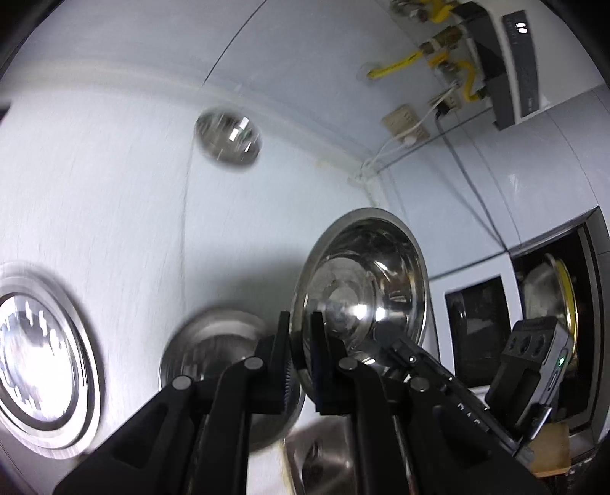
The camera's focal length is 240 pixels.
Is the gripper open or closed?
The gripper is partly open, with its two black fingers apart.
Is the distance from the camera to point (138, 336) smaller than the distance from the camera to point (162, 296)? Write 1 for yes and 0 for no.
1
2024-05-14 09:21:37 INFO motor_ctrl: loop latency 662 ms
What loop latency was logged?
The logged loop latency was 662 ms.
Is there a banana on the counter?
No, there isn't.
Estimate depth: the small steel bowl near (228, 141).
From the lens, the small steel bowl near (228, 141) is about 38.0 cm away.
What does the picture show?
A black gripper is over a white counter with shiny metal dishes, in a space with pale tiled walls.
